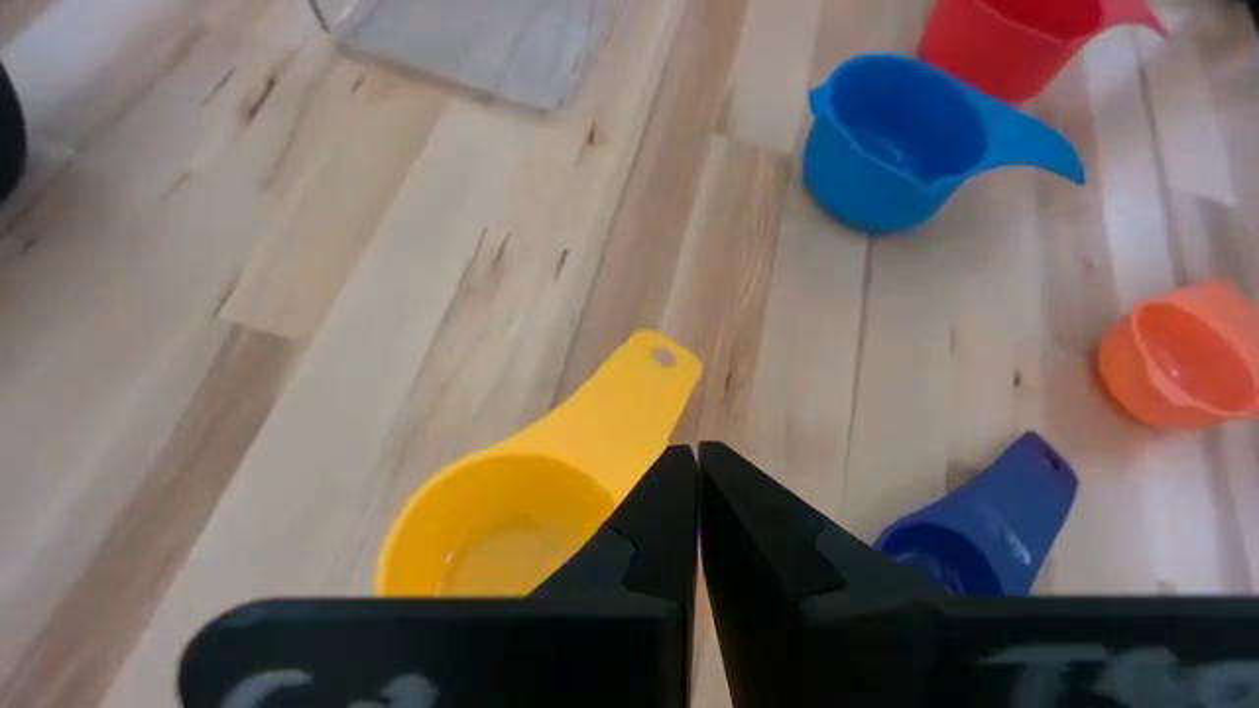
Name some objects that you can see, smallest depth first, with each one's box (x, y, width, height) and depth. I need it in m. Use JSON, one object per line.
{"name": "yellow measuring cup", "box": [376, 332, 326, 264], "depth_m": 0.216}
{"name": "dark blue measuring cup", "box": [875, 433, 203, 163], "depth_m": 0.233}
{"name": "orange measuring cup", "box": [1098, 279, 161, 150], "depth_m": 0.293}
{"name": "blue measuring cup", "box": [805, 55, 281, 179], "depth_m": 0.338}
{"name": "red measuring cup", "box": [919, 0, 246, 104], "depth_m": 0.339}
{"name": "clear plastic container", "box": [309, 0, 315, 110], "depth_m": 0.343}

